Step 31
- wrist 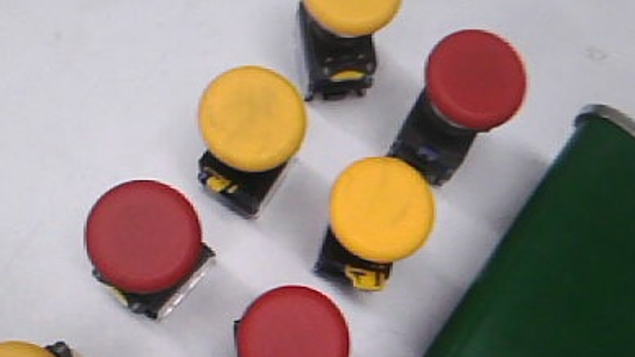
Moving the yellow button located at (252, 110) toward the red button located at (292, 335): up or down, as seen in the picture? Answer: Down.
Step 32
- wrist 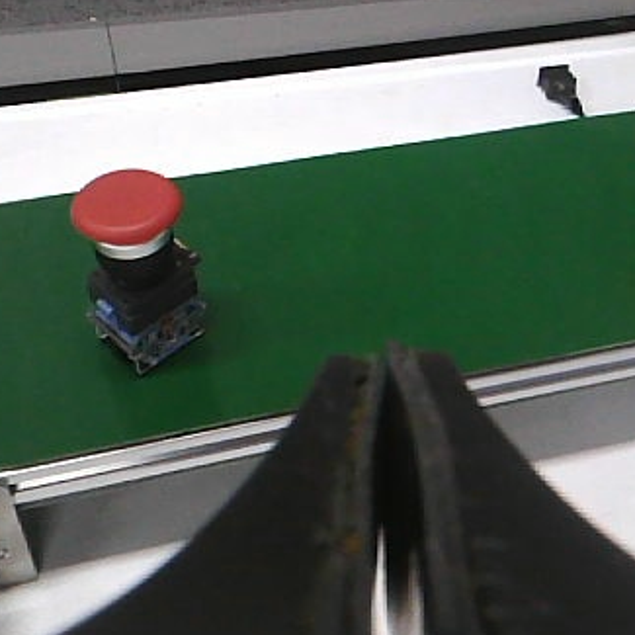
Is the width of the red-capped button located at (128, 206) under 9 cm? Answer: Yes.
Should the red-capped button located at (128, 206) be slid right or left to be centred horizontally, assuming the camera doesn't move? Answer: Right.
